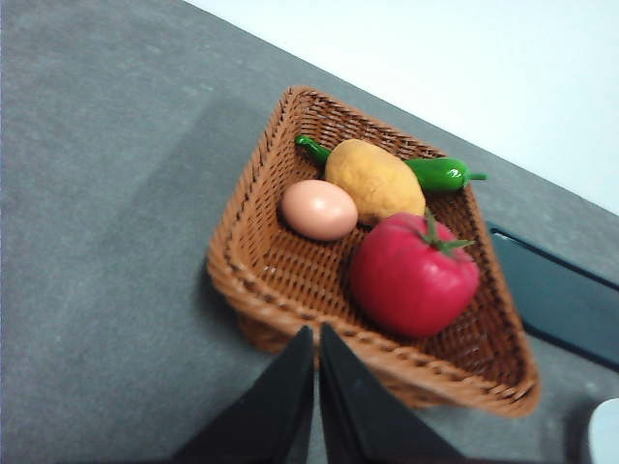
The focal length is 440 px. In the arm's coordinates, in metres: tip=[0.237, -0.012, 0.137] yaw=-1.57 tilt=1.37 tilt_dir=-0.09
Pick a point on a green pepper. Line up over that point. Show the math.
Green pepper: pixel (440, 173)
Going straight down, the gripper lands: below the image
Gap right in the image ≈ 0.135 m
Gap up in the image ≈ 0.277 m
Image right, in the arm's axes = (cos(yaw), sin(yaw)) = (cos(-1.57), sin(-1.57)) = (0.001, -1.000)
Image up, in the arm's axes = (-sin(yaw), cos(yaw)) = (1.000, 0.001)
Move = gap right × image right + gap up × image up = 0.135 × (0.001, -1.000) + 0.277 × (1.000, 0.001) = (0.277, -0.135) m
Target = tip + move = (0.237, -0.012) + (0.277, -0.135) = (0.514, -0.147) m
Length of the move = √(0.277² + (-0.135)²) = 0.308 m
Lined up before moving (within 0.02 m)? 0.308 ≥ 0.02, so no
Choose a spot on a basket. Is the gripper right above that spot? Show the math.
Basket: pixel (253, 280)
Going straight down, the gripper lands: below the image
Gap right in the image ≈ -0.012 m
Gap up in the image ≈ 0.074 m
Image right, in the arm's axes = (cos(yaw), sin(yaw)) = (cos(-1.57), sin(-1.57)) = (0.001, -1.000)
Image up, in the arm's axes = (-sin(yaw), cos(yaw)) = (1.000, 0.001)
Move = gap right × image right + gap up × image up = -0.012 × (0.001, -1.000) + 0.074 × (1.000, 0.001) = (0.074, 0.012) m
Target = tip + move = (0.237, -0.012) + (0.074, 0.012) = (0.311, 0.000) m
Length of the move = √(0.074² + 0.012²) = 0.075 m
Lined up (within 0.02 m)? 0.075 ≥ 0.02, so no
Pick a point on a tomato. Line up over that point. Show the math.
Tomato: pixel (415, 276)
Going straight down, the gripper lands: below the image
Gap right in the image ≈ 0.080 m
Gap up in the image ≈ 0.114 m
Image right, in the arm's axes = (cos(yaw), sin(yaw)) = (cos(-1.57), sin(-1.57)) = (0.001, -1.000)
Image up, in the arm's axes = (-sin(yaw), cos(yaw)) = (1.000, 0.001)
Move = gap right × image right + gap up × image up = 0.080 × (0.001, -1.000) + 0.114 × (1.000, 0.001) = (0.114, -0.080) m
Target = tip + move = (0.237, -0.012) + (0.114, -0.080) = (0.351, -0.092) m
Length of the move = √(0.114² + (-0.080)²) = 0.139 m
Lined up before moving (within 0.02 m)? 0.139 ≥ 0.02, so no
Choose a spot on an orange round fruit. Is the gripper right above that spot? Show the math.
Orange round fruit: pixel (374, 180)
Going straight down, the gripper lands: below the image
Gap right in the image ≈ 0.066 m
Gap up in the image ≈ 0.224 m
Image right, in the arm's axes = (cos(yaw), sin(yaw)) = (cos(-1.57), sin(-1.57)) = (0.001, -1.000)
Image up, in the arm's axes = (-sin(yaw), cos(yaw)) = (1.000, 0.001)
Move = gap right × image right + gap up × image up = 0.066 × (0.001, -1.000) + 0.224 × (1.000, 0.001) = (0.224, -0.066) m
Target = tip + move = (0.237, -0.012) + (0.224, -0.066) = (0.461, -0.078) m
Length of the move = √(0.224² + (-0.066)²) = 0.234 m
Lined up (within 0.02 m)? 0.234 ≥ 0.02, so no
